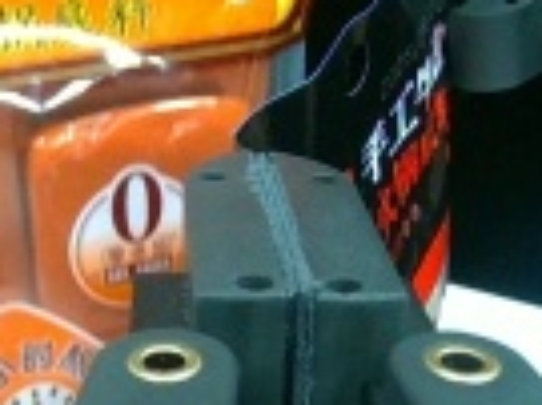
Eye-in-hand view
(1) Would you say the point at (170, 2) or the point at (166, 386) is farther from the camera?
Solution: the point at (170, 2)
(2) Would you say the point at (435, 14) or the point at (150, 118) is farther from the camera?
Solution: the point at (150, 118)
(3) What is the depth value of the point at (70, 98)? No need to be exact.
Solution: roughly 20 centimetres
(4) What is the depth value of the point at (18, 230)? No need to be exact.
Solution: roughly 20 centimetres
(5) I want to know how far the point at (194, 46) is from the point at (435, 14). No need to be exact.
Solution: roughly 6 centimetres
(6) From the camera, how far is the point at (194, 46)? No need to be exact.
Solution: roughly 21 centimetres
